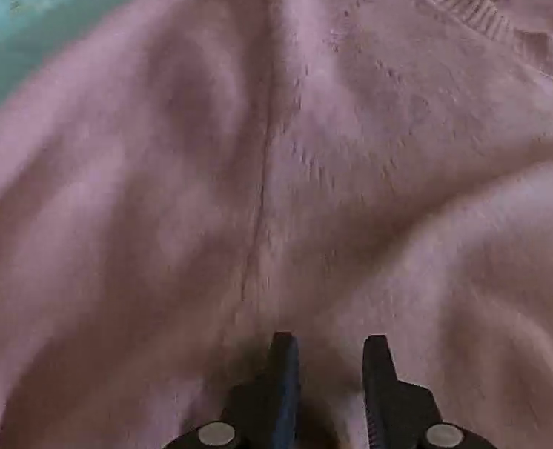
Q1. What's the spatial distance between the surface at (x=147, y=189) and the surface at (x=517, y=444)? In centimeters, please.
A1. 15.7 cm

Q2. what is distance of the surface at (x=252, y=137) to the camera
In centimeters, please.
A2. 16.0 cm

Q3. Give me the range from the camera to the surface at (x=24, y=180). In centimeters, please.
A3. 13.7 cm

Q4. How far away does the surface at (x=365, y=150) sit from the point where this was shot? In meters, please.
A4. 0.165 m

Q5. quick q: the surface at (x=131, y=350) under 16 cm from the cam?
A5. yep

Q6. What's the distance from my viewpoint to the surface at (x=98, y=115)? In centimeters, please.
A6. 15.4 cm

